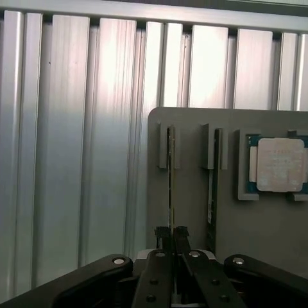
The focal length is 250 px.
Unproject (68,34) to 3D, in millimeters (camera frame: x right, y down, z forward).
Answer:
(-73, -102, 216)

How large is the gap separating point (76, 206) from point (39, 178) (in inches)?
1.57

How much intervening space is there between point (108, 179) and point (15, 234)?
93 millimetres

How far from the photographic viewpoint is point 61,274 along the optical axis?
0.22 meters

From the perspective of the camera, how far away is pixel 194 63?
0.22 metres

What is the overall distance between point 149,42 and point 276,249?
0.21 meters

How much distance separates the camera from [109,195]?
21.8 centimetres

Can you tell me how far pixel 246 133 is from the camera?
202 mm

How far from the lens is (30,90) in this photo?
21.5cm

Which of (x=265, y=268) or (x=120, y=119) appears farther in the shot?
(x=120, y=119)

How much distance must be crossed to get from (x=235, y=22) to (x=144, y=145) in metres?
0.13

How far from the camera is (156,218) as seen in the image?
0.696ft

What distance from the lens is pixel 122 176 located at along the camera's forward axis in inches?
8.60

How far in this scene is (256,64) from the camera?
221 mm

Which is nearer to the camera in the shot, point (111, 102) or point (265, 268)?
point (265, 268)

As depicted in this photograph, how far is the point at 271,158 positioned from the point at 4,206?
227mm

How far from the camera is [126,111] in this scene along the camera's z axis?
21.8 centimetres

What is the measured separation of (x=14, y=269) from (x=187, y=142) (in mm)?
186

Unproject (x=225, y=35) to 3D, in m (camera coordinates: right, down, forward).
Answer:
(0.062, -0.103, 0.220)

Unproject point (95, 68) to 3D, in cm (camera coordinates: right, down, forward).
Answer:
(-5.1, -7.4, 21.8)
